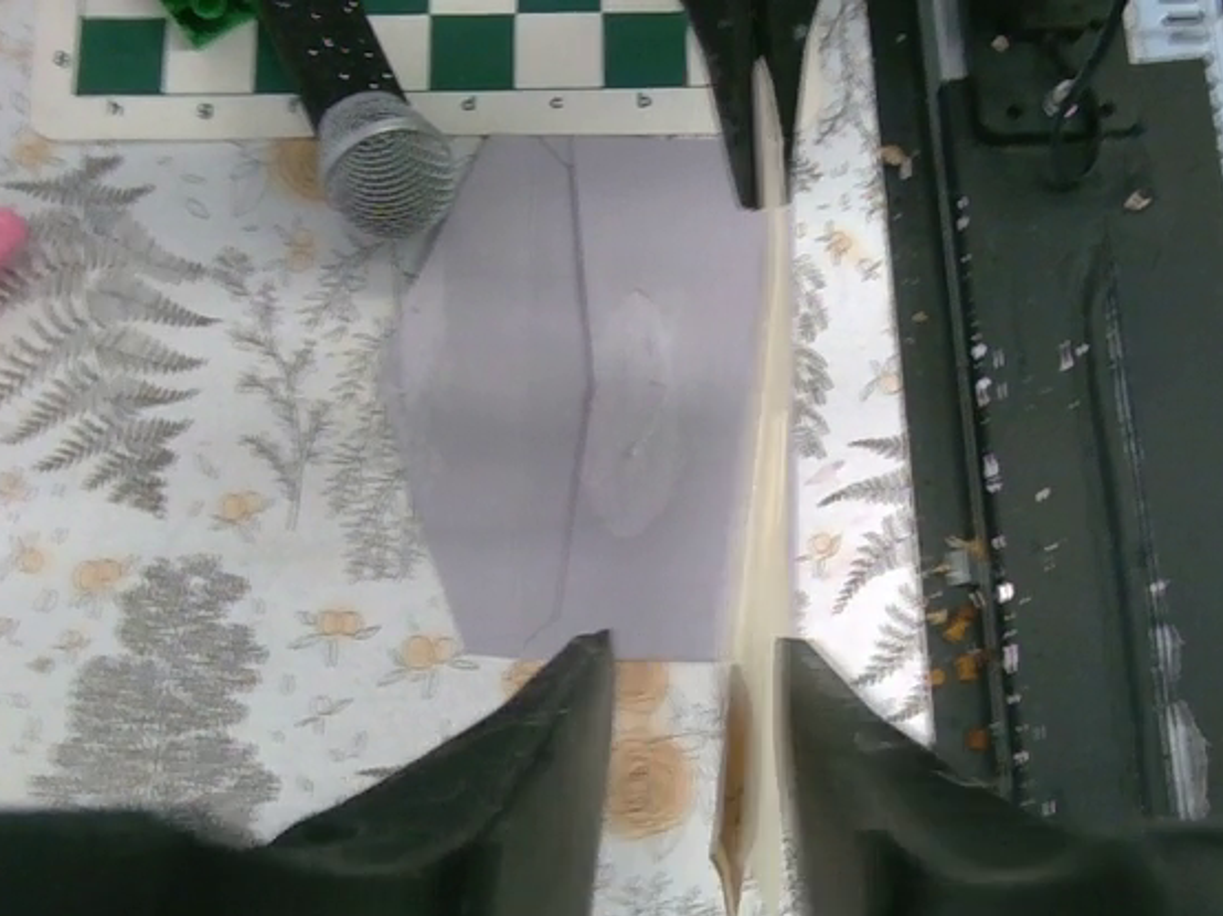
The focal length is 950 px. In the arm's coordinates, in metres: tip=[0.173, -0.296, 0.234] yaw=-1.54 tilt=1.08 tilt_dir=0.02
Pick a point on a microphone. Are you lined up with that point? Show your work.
Microphone: pixel (385, 153)
Where the gripper would land if lowered vertically: (685, 706)
Offset right in the image ≈ -0.113 m
Offset up in the image ≈ 0.197 m
Image right, in the arm's axes = (cos(yaw), sin(yaw)) = (cos(-1.54), sin(-1.54)) = (0.031, -1.000)
Image up, in the arm's axes = (-sin(yaw), cos(yaw)) = (1.000, 0.031)
Move = offset right × image right + offset up × image up = -0.113 × (0.031, -1.000) + 0.197 × (1.000, 0.031) = (0.193, 0.119) m
Target = tip + move = (0.173, -0.296) + (0.193, 0.119) = (0.366, -0.177) m
Length of the move = √(0.193² + 0.119²) = 0.227 m
Lined up (within 0.02 m)? 0.227 ≥ 0.02, so no
